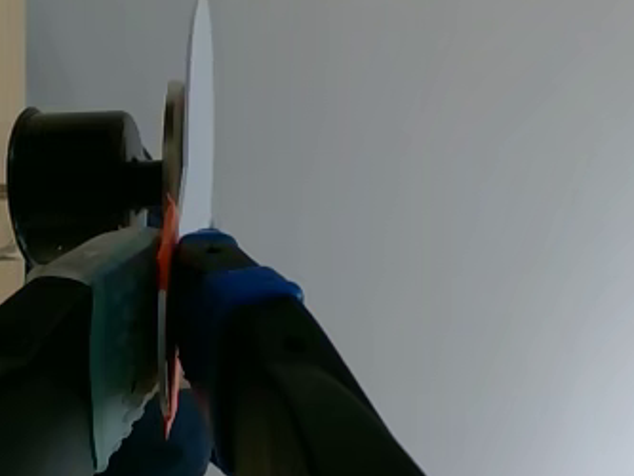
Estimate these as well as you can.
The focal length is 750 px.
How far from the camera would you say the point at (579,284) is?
Around 125.1 cm.
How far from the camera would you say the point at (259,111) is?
Around 105.8 cm.
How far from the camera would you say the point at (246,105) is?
Around 105.1 cm.
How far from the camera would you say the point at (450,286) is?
Around 123.3 cm.
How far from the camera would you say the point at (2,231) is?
Around 17.2 cm.
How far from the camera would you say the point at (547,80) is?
Around 107.8 cm.
